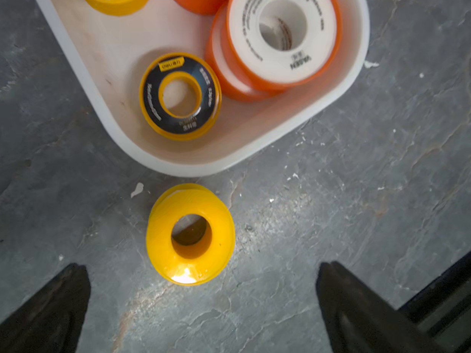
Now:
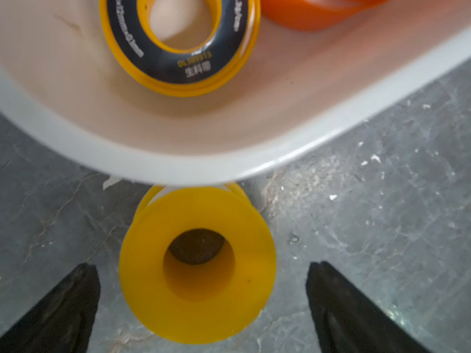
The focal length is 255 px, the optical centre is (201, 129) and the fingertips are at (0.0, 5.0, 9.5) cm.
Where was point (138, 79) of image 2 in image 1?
[158, 131]
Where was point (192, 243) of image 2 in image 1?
[186, 231]
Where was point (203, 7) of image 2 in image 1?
[191, 93]
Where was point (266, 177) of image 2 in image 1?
[230, 188]
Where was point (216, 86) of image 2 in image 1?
[199, 135]
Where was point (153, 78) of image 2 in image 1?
[165, 130]
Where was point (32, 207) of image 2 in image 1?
[86, 210]
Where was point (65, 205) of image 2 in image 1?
[107, 208]
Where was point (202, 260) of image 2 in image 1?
[192, 242]
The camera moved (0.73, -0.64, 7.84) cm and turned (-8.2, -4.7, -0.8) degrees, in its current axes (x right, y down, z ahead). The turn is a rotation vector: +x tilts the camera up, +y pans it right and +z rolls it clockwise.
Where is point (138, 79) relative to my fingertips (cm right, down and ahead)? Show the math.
In image 1: (158, 131)
Lens distortion: small
With the camera's turn undone = (158, 131) rotated by (8.2, 4.7, 0.8) degrees = (179, 94)
Disparity in x = 179 - 138 = 41 px
Pixels from centre = 179 - 201 = -22 px
Depth = (focal length × move right - pixels from centre × move ahead) / disparity = (255 × 0.73 - (-22) × 7.84) / 41 = (186.15 - (-172.48)) / 41 = 358.63 / 41 = 8.7 cm
Right of the camera = (x - centre x) × depth / focal length = (138 - 201) × 8.7 / 255 = -2.1 cm
Down from the camera = (y - centre y) × depth / focal length = (79 - 129) × 8.7 / 255 = -1.7 cm
Offset = (right, down, depth) - fingertips = (-2.1, -1.7, 8.7) - (0.0, 5.0, 9.5) = (-2.1, -6.7, -0.8) cm
Is that point where the fingertips would close? no
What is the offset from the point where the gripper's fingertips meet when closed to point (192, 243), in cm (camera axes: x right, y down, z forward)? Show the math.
In image 1: (186, 231)
Lens distortion: small
With the camera's turn undone = (186, 231) rotated by (8.2, 4.7, 0.8) degrees = (206, 190)
Disparity in y = 190 - 243 = -53 px
Pixels from centre = 190 - 129 = 61 px
Depth = (focal length × move down - pixels from centre × move ahead) / disparity = (255 × (-0.64) - 61 × 7.84) / (-53) = (-163.2 - 478.24) / (-53) = -641.44 / (-53) = 12.1 cm
Right of the camera ≈ -0.4 cm
Down from the camera ≈ 5.1 cm
Offset = (right, down, depth) - fingertips = (-0.4, 5.1, 12.1) - (0.0, 5.0, 9.5) = (-0.4, 0.1, 2.6) cm
Is that point where the fingertips would close? no
